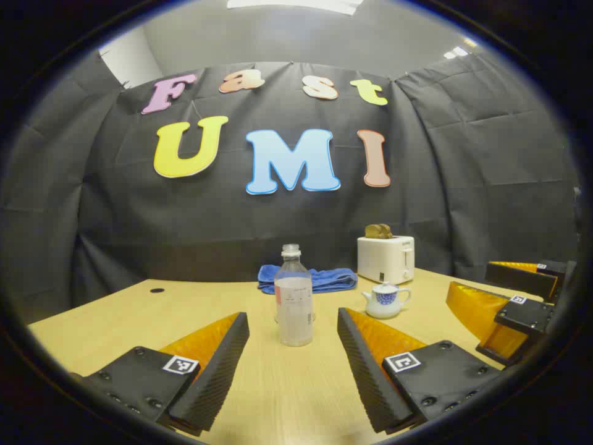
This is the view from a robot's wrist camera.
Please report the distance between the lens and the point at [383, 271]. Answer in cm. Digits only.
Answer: 60.8
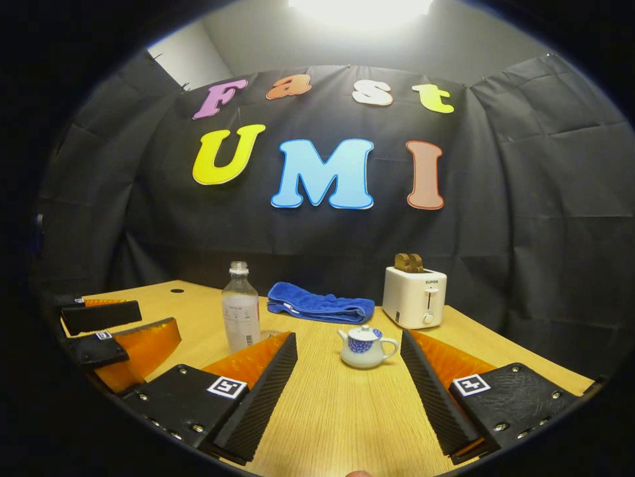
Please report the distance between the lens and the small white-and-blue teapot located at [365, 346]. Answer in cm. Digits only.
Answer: 29.4
